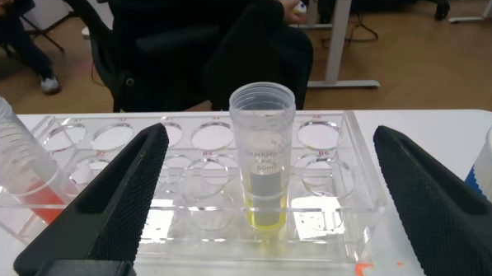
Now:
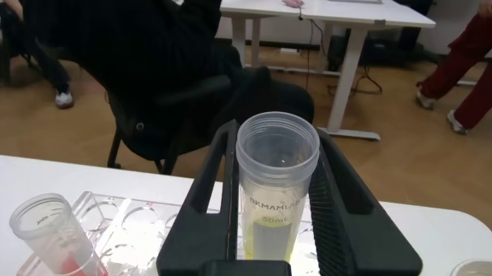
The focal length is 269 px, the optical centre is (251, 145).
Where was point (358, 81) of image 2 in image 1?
[353, 31]
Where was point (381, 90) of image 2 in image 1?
[376, 37]
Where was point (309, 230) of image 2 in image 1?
[312, 141]
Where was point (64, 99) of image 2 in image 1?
[50, 84]
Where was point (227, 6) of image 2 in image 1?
out of view
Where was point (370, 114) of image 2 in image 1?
[367, 63]
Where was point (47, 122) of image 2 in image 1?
[36, 109]
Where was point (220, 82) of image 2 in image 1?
[203, 29]
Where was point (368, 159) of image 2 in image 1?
[369, 107]
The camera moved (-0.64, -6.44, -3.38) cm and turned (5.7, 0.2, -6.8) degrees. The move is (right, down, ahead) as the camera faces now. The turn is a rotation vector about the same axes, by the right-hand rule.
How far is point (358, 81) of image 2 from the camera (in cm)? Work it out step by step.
In image 1: (353, 31)
Lens distortion: small
Corrected for the turn = (353, 31) rotated by (-5.7, -0.2, 6.8) degrees = (359, 74)
Disparity in y = 74 - 81 = -7 px, too small to triangulate
Estimated depth ~ 232.3 cm
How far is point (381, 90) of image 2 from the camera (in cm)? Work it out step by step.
In image 1: (376, 37)
Lens distortion: small
Corrected for the turn = (376, 37) rotated by (-5.7, -0.2, 6.8) degrees = (381, 82)
Disparity in y = 82 - 90 = -8 px, too small to triangulate
Estimated depth ~ 220.5 cm
